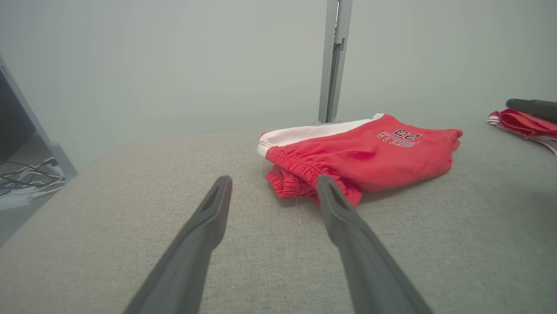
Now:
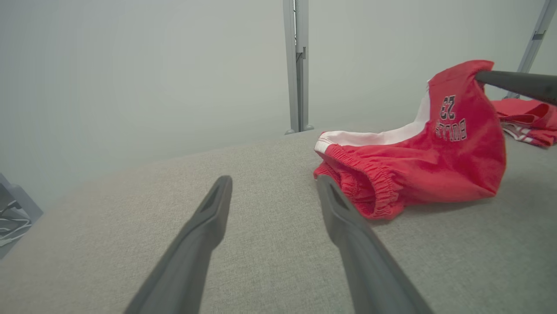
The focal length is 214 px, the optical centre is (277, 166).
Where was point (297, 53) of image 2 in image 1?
[335, 44]
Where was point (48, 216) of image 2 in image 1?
[91, 169]
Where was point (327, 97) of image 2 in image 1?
[358, 93]
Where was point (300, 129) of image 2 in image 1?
[327, 121]
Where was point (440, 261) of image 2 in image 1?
[462, 256]
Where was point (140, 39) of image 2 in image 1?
[185, 16]
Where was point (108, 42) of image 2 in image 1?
[155, 16]
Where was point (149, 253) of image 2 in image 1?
[184, 211]
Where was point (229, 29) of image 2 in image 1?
[271, 14]
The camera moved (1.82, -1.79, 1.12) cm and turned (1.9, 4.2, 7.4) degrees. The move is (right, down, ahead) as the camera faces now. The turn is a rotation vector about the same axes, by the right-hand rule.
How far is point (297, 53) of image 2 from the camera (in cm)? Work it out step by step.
In image 1: (335, 44)
Lens distortion: small
With the camera's turn undone = (335, 44) rotated by (-1.9, -4.2, -7.4) degrees = (302, 50)
Shift in x = 302 - 297 = 5 px, too small to triangulate
Depth ~ 65.9 cm
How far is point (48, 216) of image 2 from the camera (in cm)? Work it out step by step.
In image 1: (91, 169)
Lens distortion: too large to triangulate
Depth ~ 29.9 cm
